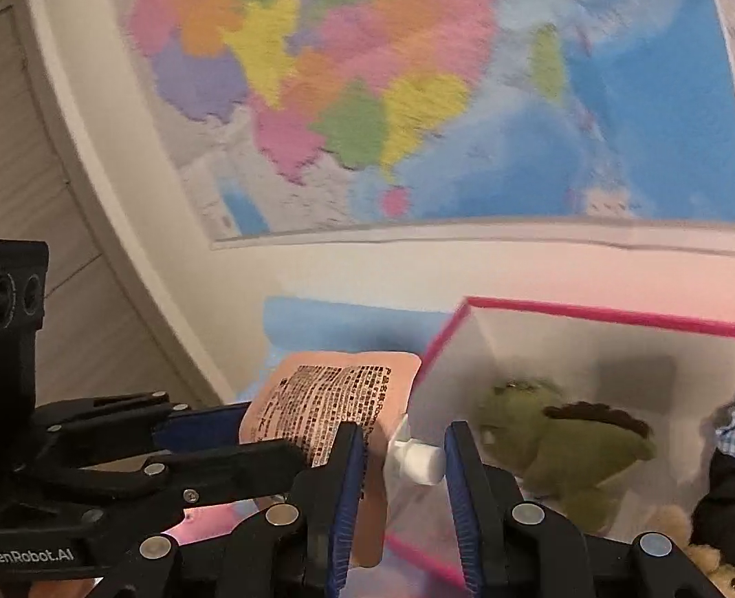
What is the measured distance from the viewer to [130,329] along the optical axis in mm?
1288

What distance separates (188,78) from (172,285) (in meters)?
0.891

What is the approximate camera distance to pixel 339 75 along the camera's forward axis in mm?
316

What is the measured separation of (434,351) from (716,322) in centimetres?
18.5

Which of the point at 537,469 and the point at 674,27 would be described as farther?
the point at 537,469

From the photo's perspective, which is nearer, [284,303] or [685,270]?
[685,270]

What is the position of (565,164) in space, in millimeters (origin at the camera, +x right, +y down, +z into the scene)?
(121, -86, 234)

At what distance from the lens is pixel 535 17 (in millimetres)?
188

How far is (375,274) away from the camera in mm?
449

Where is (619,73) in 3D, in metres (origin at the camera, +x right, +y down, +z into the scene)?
(0.132, -0.125, 0.176)

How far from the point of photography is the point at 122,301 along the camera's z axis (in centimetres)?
126.6

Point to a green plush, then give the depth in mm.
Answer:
[567, 449], 213 mm

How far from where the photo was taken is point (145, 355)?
1325 mm

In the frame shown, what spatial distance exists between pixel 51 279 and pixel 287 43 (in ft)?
4.041

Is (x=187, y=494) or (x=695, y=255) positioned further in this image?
(x=695, y=255)

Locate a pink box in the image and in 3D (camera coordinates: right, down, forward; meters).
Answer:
[665,324], at (0.172, 0.012, 0.201)

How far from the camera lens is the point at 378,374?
0.143m

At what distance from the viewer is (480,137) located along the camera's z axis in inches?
10.47

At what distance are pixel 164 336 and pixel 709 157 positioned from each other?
1523mm
